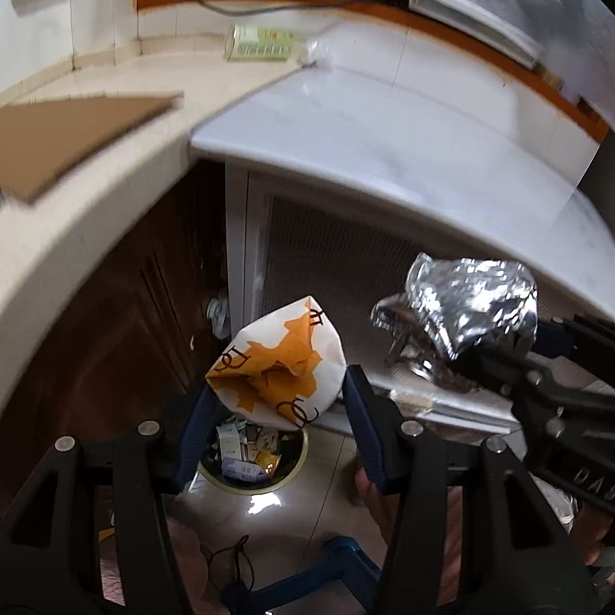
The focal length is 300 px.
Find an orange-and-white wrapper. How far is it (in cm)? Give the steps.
Position in the image: (278, 375)
Edges: (228, 408), (337, 333)
Span in the image = √((337 - 228)² + (408 - 333)²) = 132 px
True span ≈ 5.1 cm
Depth = focal length × true span / span in the image = 300 × 5.1 / 132 = 11.6 cm
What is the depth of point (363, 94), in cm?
31.2
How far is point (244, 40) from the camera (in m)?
0.328
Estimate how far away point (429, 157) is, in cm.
21.6
